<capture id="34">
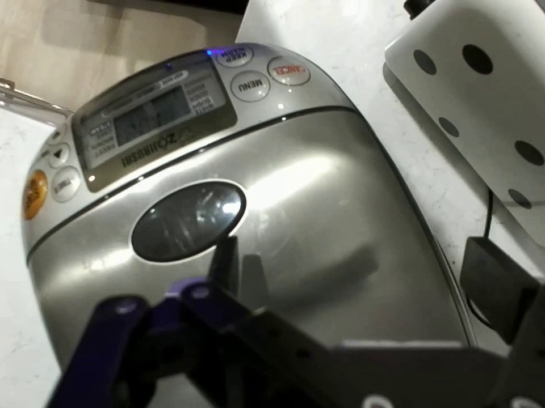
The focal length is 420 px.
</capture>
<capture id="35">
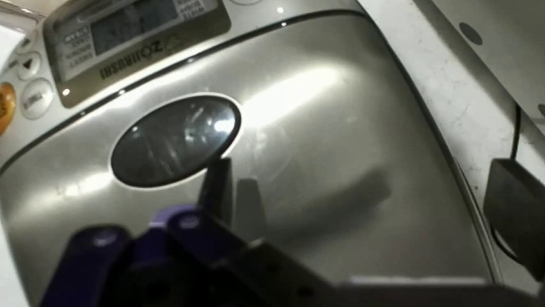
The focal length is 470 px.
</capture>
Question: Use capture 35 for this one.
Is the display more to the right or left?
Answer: Left

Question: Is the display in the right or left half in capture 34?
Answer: Left

